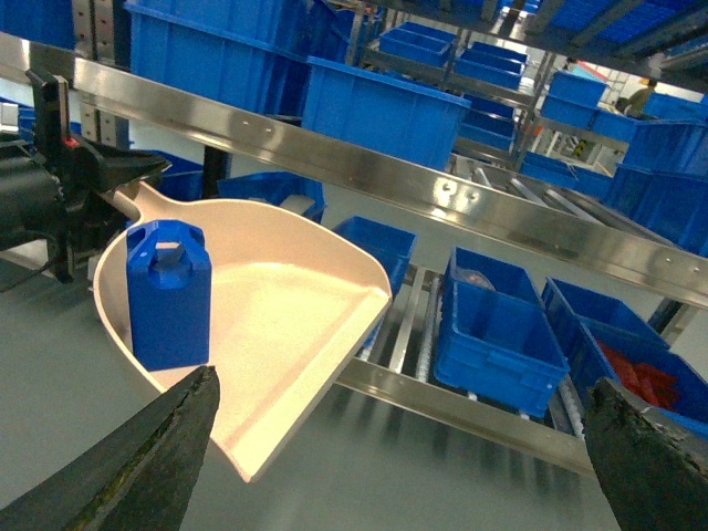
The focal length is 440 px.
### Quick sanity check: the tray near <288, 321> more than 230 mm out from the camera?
yes

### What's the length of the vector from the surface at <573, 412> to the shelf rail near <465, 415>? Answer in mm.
Roughly 359 mm.

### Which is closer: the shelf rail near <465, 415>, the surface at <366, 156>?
The surface at <366, 156> is nearer the lens.

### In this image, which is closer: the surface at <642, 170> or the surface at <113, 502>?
Pretty sure it's the surface at <113, 502>.

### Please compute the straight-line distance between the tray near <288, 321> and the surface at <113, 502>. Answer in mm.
Best guess: 292 mm.

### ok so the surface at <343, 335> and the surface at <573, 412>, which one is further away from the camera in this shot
I'd go with the surface at <573, 412>.

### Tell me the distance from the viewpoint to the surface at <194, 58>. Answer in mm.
Close to 982 mm.

